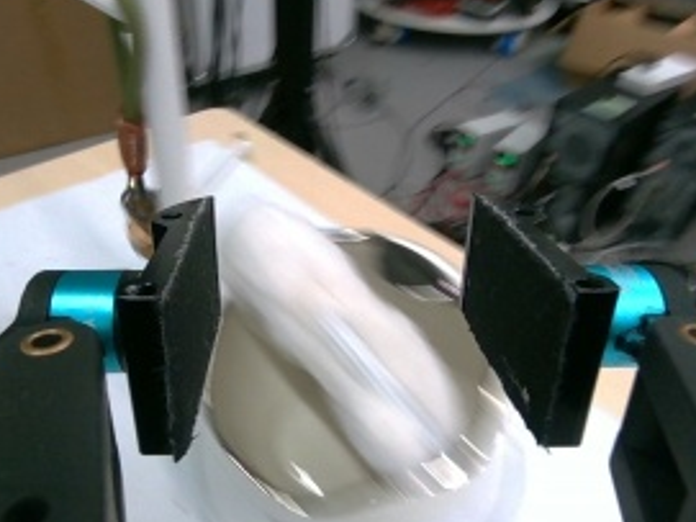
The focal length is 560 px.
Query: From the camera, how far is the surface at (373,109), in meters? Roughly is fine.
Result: The depth is 2.21 meters.
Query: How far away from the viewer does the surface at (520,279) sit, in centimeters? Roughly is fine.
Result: Close to 9 centimeters.
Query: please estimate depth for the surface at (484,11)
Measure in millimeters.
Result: The camera is 2643 millimeters from the surface at (484,11).
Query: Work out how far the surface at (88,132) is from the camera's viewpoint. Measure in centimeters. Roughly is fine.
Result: 183 centimeters.
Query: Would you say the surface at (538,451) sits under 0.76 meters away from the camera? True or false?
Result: true
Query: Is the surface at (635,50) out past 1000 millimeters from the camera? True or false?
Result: true
